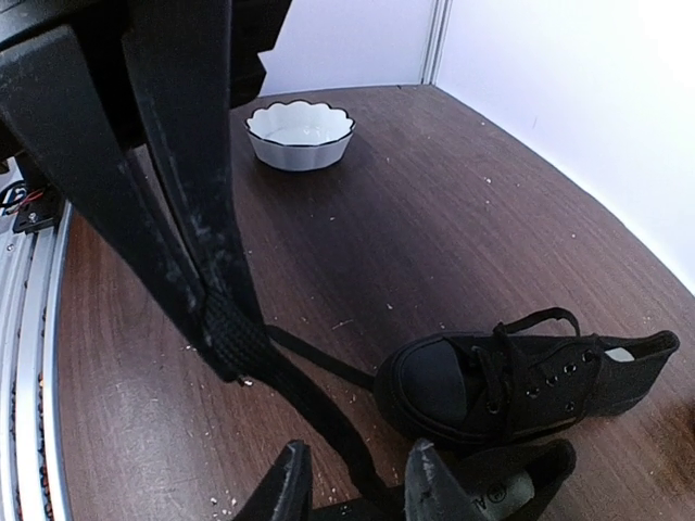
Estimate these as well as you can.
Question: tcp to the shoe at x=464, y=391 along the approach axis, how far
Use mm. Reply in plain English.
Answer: Measured along the approach axis, the fingertips are short of the shoe at x=464, y=391 by 96 mm.

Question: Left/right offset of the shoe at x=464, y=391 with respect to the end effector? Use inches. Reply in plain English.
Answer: Centering the tool tip on the shoe at x=464, y=391 calls for a sideways translation of 2.6 in right.

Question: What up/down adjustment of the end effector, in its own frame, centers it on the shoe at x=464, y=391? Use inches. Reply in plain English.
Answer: The TCP, moving up or down in the gripper's frame to center on the shoe at x=464, y=391, needs to go 2.8 in down.

